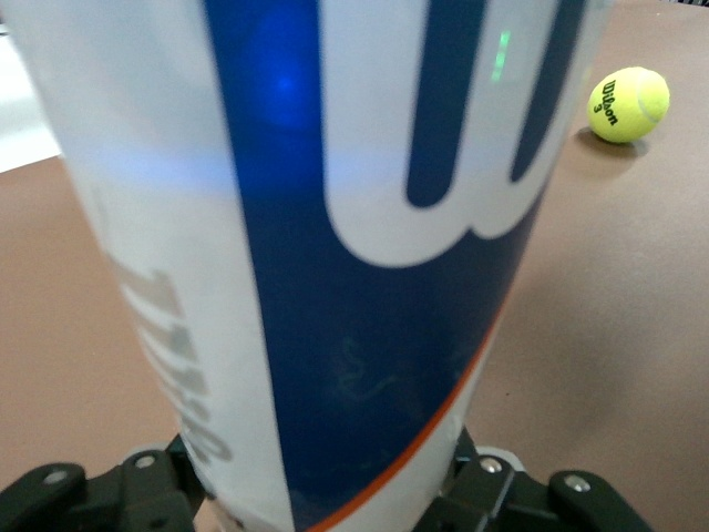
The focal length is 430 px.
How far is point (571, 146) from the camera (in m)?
0.432
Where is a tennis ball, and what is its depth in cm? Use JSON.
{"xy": [628, 102], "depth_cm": 41.5}
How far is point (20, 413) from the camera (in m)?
0.220
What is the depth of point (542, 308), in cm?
27.7
